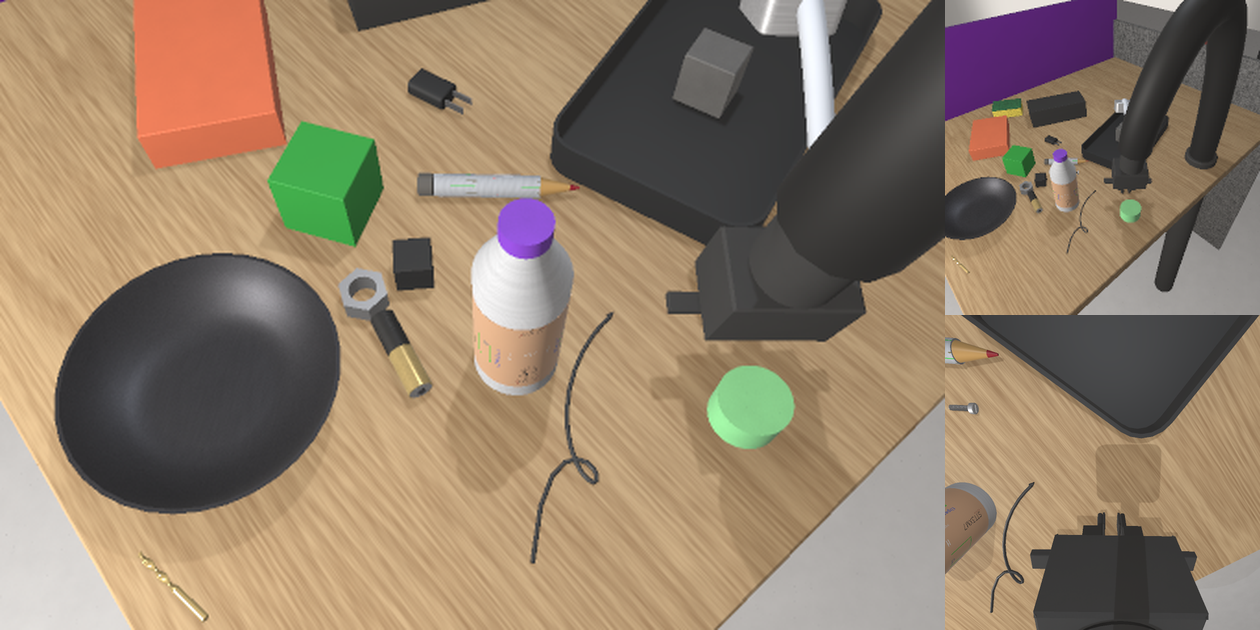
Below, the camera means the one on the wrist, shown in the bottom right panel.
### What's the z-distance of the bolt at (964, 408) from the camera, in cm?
I'd say 18 cm.

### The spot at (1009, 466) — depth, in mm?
It's roughly 205 mm from the lens.

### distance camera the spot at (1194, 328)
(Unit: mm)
It's about 157 mm away.

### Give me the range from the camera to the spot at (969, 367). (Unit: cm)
The depth is 18 cm.

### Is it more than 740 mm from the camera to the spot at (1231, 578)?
Yep

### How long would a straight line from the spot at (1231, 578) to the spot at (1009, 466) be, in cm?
About 145 cm apart.

